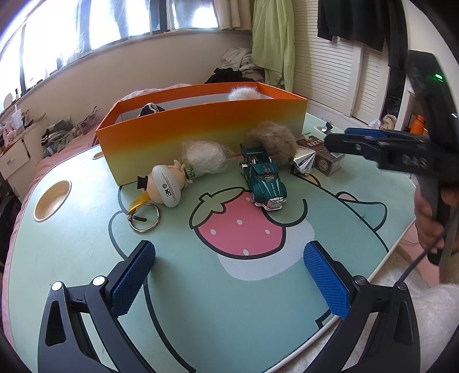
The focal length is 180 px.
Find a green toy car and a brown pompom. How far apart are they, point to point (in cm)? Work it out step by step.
Green toy car: pixel (265, 181), depth ≈ 14.0 cm
Brown pompom: pixel (272, 139), depth ≈ 15.3 cm
Offset in the image plane ≈ 4.0 cm
Depth offset = 15.3 − 14.0 = 1.3 cm
Total distance = √(offset in the image plane² + depth offset²) = √(4.0² + 1.3²) = 4.2 cm
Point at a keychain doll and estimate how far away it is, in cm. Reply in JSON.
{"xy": [166, 186], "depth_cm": 12.6}
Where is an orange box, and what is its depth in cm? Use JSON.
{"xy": [201, 135], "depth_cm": 16.6}
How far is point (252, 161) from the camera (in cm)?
16.0
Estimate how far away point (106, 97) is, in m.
0.964
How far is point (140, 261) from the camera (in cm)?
8.6
